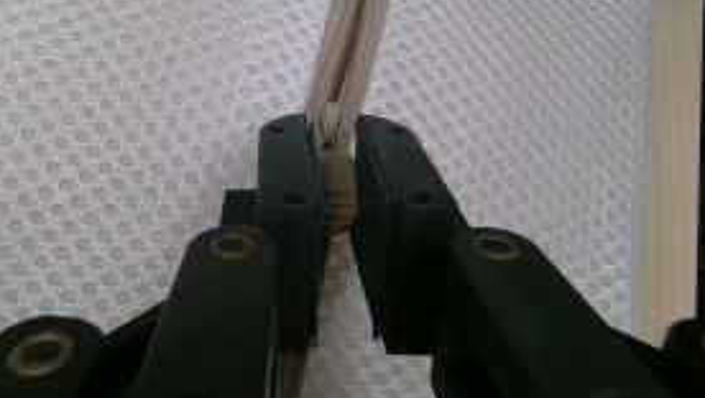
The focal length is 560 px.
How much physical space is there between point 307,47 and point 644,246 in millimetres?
96

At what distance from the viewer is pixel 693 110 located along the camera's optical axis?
0.521 ft

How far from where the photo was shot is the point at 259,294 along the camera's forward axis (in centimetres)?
6.3

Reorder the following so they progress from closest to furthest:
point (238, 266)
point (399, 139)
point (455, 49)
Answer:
1. point (238, 266)
2. point (399, 139)
3. point (455, 49)

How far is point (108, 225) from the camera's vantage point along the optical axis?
0.110 metres

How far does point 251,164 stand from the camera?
0.115 meters

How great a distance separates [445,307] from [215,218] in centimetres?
5.6

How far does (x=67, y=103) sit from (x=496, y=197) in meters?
0.100

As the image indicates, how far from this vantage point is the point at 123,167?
114mm

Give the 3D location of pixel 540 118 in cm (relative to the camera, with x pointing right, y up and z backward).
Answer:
(4.7, 2.0, -14.4)

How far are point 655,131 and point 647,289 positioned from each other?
42 millimetres

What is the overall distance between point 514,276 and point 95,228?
8.2cm

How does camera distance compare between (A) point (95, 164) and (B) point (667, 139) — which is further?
(B) point (667, 139)

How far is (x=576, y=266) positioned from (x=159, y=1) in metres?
0.116

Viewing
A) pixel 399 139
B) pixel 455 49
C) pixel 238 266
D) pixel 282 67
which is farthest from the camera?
pixel 455 49

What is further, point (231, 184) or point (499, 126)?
point (499, 126)

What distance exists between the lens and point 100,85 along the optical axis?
0.379 feet

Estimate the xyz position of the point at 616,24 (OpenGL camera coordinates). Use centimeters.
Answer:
(7.3, 4.9, -15.9)

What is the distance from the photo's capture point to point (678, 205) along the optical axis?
15.0cm

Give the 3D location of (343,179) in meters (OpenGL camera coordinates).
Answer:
(-0.002, 0.004, -0.101)

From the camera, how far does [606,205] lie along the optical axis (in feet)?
0.473

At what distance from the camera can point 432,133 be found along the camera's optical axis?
131 mm

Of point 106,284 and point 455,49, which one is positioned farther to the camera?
point 455,49
